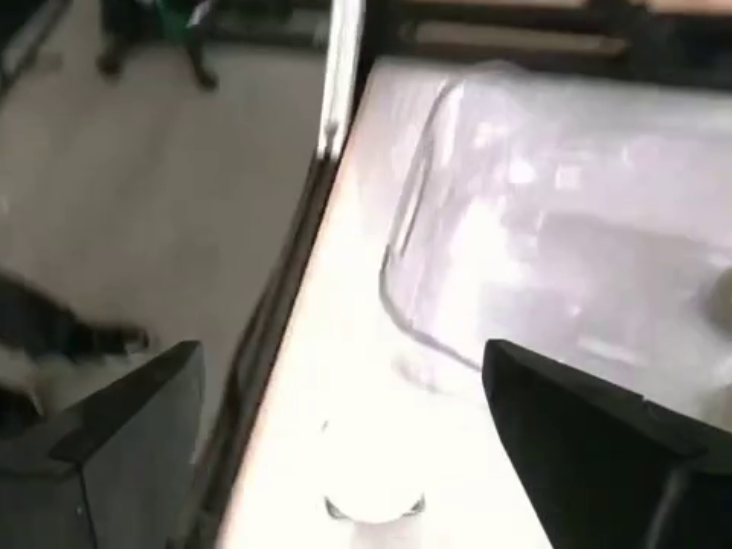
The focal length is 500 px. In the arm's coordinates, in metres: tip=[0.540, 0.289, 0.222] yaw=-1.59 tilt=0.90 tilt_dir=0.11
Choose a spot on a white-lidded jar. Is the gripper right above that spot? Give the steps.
White-lidded jar: at (372, 504)
Where the gripper would land: (380, 488)
Offset right in the image ≈ -0.006 m
Offset up in the image ≈ -0.008 m
Image right, in the arm's axes = (cos(yaw), sin(yaw)) = (cos(-1.59), sin(-1.59)) = (-0.019, -1.000)
Image up, in the arm's axes = (-sin(yaw), cos(yaw)) = (1.000, -0.019)
Move = offset right × image right + offset up × image up = -0.006 × (-0.019, -1.000) + (-0.008) × (1.000, -0.019) = (-0.008, 0.006) m
New position = tip + move = (0.540, 0.289) + (-0.008, 0.006) = (0.532, 0.295) m
Distance to move = √((-0.008)² + 0.006²) = 0.010 m
Lined up (within 0.02 m)? 0.010 < 0.02, so yes
